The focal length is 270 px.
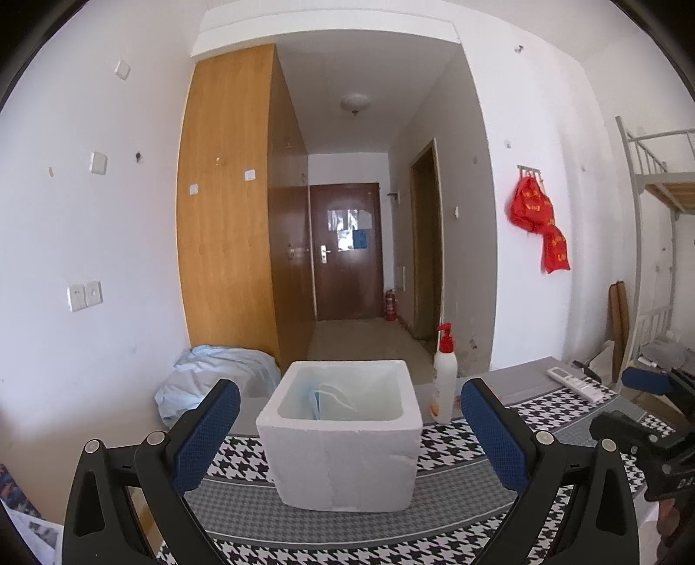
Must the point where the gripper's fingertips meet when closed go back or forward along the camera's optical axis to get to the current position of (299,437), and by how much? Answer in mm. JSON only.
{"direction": "forward", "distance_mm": 123}

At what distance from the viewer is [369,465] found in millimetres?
258

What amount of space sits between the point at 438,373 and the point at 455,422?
0.391 feet

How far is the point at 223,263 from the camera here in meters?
1.37

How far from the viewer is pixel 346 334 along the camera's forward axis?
3.36 metres

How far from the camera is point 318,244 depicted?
3825mm

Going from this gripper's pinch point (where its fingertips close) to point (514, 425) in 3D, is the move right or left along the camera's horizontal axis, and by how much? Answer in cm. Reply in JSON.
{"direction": "right", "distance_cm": 5.6}

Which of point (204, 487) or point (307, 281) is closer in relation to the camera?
point (204, 487)

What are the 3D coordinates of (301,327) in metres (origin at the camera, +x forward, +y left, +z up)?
(2.419, 0.434, -0.228)

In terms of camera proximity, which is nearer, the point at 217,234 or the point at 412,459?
the point at 412,459

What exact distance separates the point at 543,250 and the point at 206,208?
2042 mm

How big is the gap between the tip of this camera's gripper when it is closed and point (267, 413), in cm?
19.6

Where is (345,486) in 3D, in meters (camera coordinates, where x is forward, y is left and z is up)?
(0.268, 0.005, -0.222)

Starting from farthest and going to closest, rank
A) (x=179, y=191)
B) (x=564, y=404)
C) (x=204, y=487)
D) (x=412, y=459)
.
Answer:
(x=179, y=191), (x=564, y=404), (x=204, y=487), (x=412, y=459)

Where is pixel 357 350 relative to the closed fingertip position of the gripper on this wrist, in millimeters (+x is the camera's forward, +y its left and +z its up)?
(2709, -87, -478)

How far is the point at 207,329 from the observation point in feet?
4.71

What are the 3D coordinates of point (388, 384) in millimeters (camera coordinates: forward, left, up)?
(392, -59, -124)

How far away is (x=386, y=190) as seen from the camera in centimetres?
372.4

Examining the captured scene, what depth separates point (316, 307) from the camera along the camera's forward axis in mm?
3988

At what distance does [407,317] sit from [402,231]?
1097 mm

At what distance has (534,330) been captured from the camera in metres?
1.45

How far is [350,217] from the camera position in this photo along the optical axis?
377.7 cm

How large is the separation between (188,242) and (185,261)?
0.373ft

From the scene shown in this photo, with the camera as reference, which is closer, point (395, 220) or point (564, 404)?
point (564, 404)

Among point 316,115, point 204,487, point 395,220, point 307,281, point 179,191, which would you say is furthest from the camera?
point 395,220

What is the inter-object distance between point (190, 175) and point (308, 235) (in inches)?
88.01

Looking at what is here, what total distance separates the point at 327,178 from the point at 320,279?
4.990 ft
